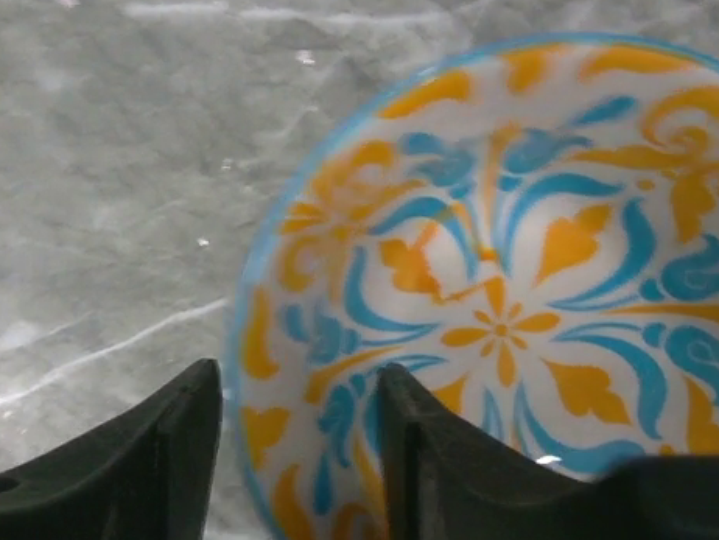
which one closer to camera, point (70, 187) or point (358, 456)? point (358, 456)
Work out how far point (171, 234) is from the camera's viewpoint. 157 mm
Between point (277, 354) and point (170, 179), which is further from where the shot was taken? point (170, 179)
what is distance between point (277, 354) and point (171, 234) 56 mm
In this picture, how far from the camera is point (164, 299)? 157 mm
